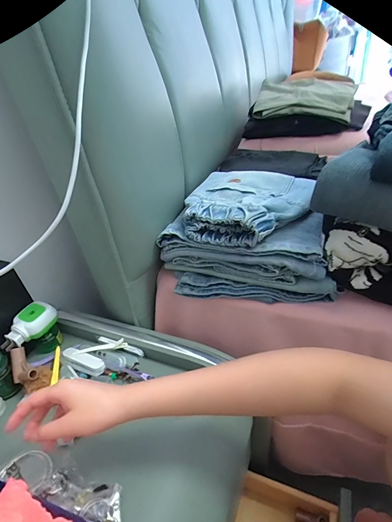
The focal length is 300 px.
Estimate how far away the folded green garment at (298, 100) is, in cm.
75.2
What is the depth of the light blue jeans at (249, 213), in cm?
50.2
